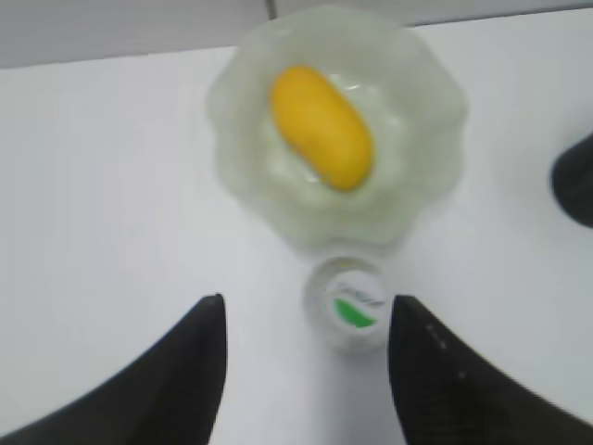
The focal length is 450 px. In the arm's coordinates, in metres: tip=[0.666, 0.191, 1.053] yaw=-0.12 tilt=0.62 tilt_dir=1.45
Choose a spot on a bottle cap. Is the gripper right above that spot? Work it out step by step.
Bottle cap: pixel (356, 309)
Going straight down, the gripper lands at: (300, 323)
Gap right in the picture ~ 0.048 m
Gap up in the picture ~ 0.013 m
Picture right, in the arm's axes = (cos(yaw), sin(yaw)) = (cos(-0.12), sin(-0.12)) = (0.993, -0.120)
Picture up, in the arm's axes = (-sin(yaw), cos(yaw)) = (0.120, 0.993)
Move = gap right * picture right + gap up * picture up = 0.048 * (0.993, -0.120) + 0.013 * (0.120, 0.993) = (0.049, 0.007) m
Goal = tip + move = (0.666, 0.191) + (0.049, 0.007) = (0.715, 0.198) m
Length of the move = sqrt(0.049**2 + 0.007**2) = 0.049 m
Lined up (within 0.02 m)? 0.049 >= 0.02, so no
